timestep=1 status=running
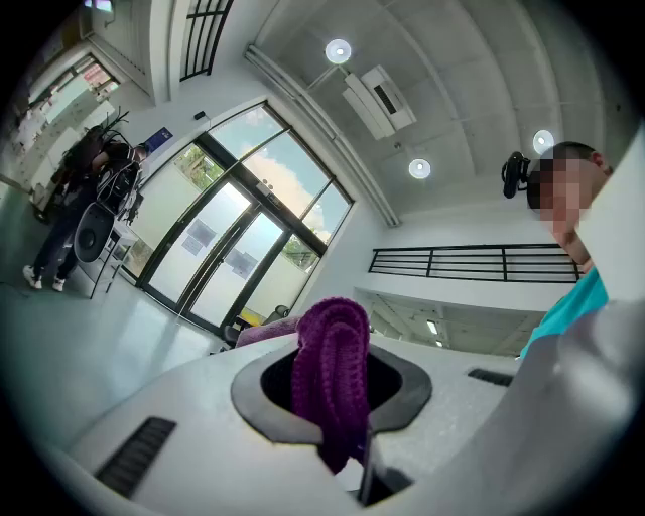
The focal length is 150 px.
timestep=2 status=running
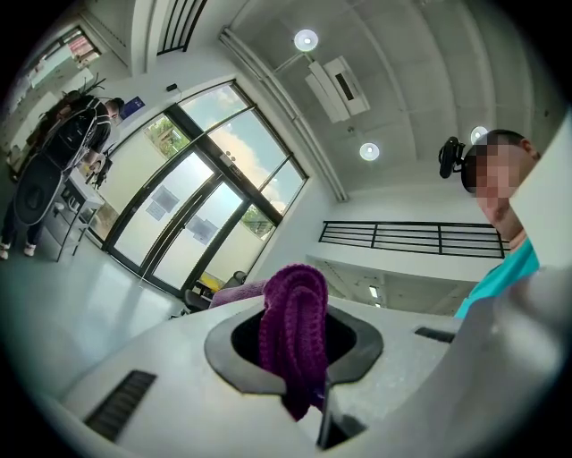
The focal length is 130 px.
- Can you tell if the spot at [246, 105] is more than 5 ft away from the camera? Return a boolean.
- true
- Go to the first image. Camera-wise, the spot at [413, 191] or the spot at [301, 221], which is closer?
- The spot at [301, 221] is closer.
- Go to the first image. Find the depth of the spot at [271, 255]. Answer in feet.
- The camera is 9.6 ft from the spot at [271, 255].
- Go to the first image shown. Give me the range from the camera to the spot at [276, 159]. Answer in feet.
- 9.9 ft or so.
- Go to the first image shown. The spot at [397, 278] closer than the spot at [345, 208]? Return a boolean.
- true
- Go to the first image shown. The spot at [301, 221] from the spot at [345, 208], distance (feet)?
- My estimate is 5.3 ft.
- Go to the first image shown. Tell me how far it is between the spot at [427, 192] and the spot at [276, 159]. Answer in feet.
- Close to 13.9 ft.
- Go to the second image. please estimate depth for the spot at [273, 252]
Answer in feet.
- It's 10.6 ft away.
